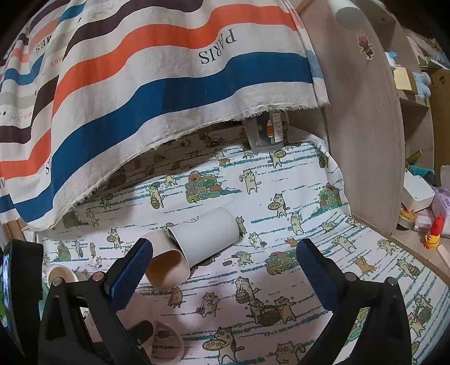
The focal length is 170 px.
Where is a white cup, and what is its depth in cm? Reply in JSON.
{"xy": [200, 237], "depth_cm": 26.9}
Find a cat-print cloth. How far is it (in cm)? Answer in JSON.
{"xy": [247, 306], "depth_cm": 18.5}
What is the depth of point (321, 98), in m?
0.272
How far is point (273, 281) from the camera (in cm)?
21.8
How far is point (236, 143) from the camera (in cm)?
45.2
